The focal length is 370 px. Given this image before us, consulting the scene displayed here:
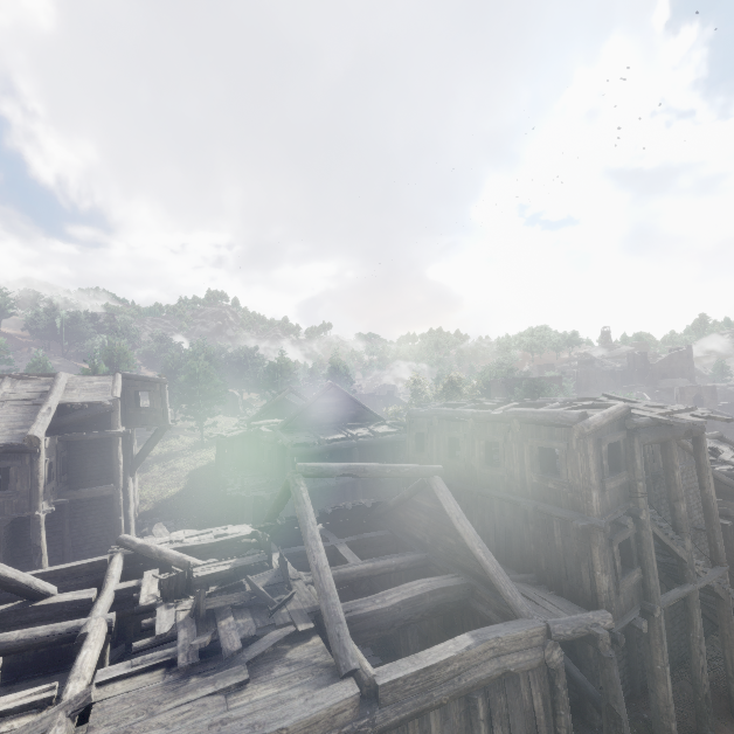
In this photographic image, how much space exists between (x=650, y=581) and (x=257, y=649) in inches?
443

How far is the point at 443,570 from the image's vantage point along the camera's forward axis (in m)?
11.6

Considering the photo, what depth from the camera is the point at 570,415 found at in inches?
437

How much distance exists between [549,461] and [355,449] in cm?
1197

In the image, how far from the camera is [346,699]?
21.3 feet

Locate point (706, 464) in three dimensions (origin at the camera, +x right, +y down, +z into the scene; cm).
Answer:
(1235, 359, 1357)

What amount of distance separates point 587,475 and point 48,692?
13.0m

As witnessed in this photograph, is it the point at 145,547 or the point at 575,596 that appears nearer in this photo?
the point at 575,596

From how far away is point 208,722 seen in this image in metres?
6.13

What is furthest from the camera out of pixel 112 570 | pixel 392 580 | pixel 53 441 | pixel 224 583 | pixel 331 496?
pixel 331 496

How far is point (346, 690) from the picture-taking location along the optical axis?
6660mm

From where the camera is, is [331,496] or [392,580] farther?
[331,496]

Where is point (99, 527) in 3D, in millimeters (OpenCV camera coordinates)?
(-14237, 8631, 19856)

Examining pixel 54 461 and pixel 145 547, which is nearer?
pixel 145 547

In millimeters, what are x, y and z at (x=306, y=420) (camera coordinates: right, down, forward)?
(-4155, 3754, 25778)

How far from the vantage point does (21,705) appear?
21.2ft

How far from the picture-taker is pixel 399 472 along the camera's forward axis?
12.3 metres

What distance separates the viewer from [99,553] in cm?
1977

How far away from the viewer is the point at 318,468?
11.4m

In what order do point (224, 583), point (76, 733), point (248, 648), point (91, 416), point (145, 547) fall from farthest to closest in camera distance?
1. point (91, 416)
2. point (145, 547)
3. point (224, 583)
4. point (248, 648)
5. point (76, 733)

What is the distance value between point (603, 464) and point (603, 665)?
503 centimetres

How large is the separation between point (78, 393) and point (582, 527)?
72.9 ft

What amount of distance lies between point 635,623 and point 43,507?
70.8 ft
